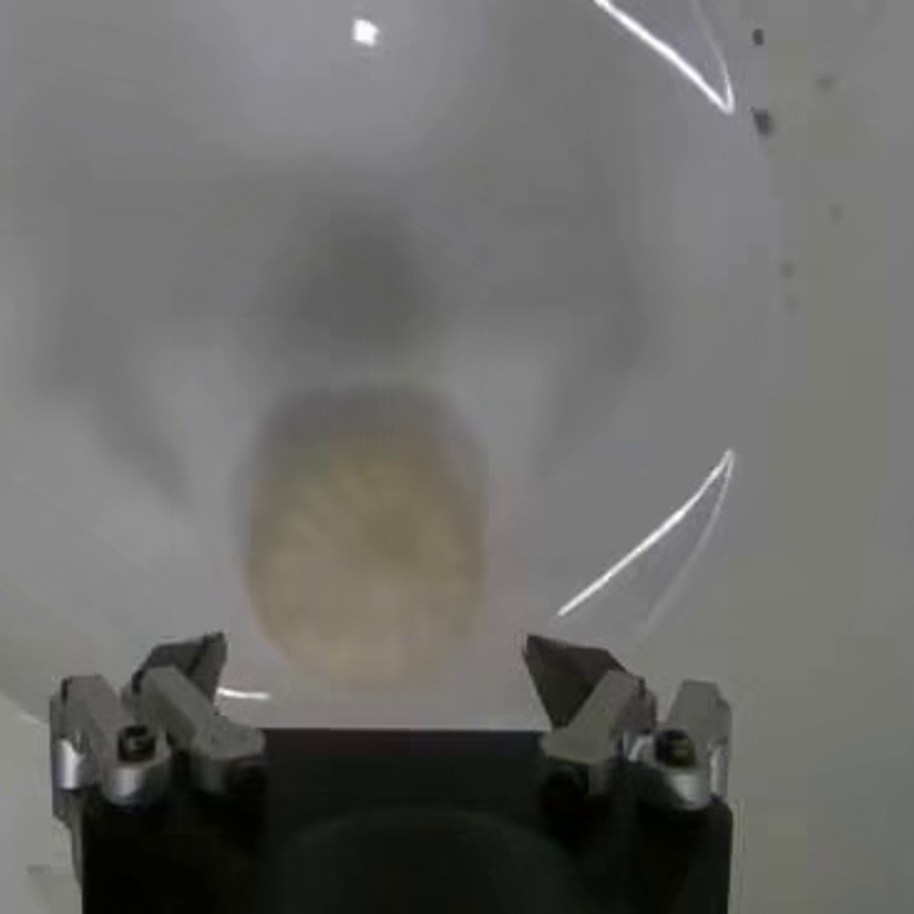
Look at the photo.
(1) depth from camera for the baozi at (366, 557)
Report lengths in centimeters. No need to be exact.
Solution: 29
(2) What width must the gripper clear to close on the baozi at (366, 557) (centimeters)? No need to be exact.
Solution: 8
